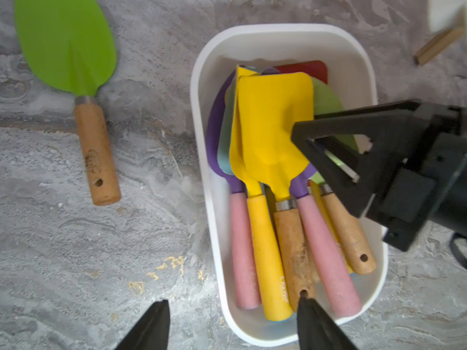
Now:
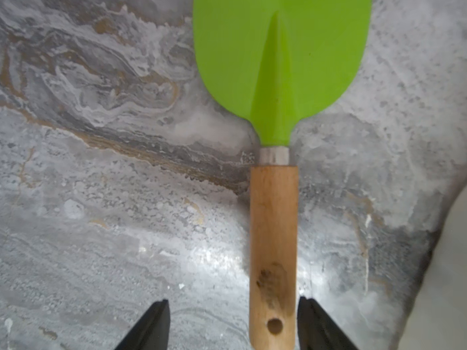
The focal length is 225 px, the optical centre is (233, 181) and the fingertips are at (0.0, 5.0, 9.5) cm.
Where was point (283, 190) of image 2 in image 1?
[87, 114]
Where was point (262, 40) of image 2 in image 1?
[63, 51]
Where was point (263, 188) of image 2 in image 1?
[77, 116]
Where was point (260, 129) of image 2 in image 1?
[76, 93]
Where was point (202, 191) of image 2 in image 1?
[57, 138]
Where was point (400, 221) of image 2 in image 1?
[181, 129]
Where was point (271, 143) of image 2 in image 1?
[79, 95]
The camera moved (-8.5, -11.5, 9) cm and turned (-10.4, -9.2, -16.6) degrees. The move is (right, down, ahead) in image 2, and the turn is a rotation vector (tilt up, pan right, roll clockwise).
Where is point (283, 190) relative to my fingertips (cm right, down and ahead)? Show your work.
Same point in image 1: (87, 114)
Lens distortion: small
Corrected for the turn = (87, 114) rotated by (10.4, 9.2, 16.6) degrees = (154, 39)
Shift in y = 39 - 190 = -151 px
Pixels from centre = 39 - 181 = -142 px
Depth = (focal length × move down - pixels from centre × move ahead) / shift = (225 × (-11.5) - (-142) × 9) / (-151) = (-2587.5 - (-1278)) / (-151) = -1309.5 / (-151) = 8.7 cm
Right of the camera = (x - centre x) × depth / focal length = (283 - 233) × 8.7 / 225 = 1.9 cm
Down from the camera = (y - centre y) × depth / focal length = (190 - 181) × 8.7 / 225 = 0.3 cm
Offset = (right, down, depth) - fingertips = (1.9, 0.3, 8.7) - (0.0, 5.0, 9.5) = (1.9, -4.7, -0.8) cm
Between the fingers? no
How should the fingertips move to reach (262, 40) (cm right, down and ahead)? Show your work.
Same point in image 1: (63, 51)
Lens distortion: small
Corrected for the turn = (63, 51) rotated by (10.4, 9.2, 16.6) degrees = (144, -37)
Shift in x = 144 - 262 = -118 px
Pixels from centre = 144 - 233 = -89 px
Depth = (focal length × move right - pixels from centre × move ahead) / shift = (225 × (-8.5) - (-89) × 9) / (-118) = (-1912.5 - (-801)) / (-118) = -1111.5 / (-118) = 9.4 cm
Right of the camera ≈ 1.2 cm
Down from the camera ≈ -5.5 cm
Offset = (right, down, depth) - fingertips = (1.2, -5.5, 9.4) - (0.0, 5.0, 9.5) = (1.2, -10.5, -0.1) cm
Between the fingers? no
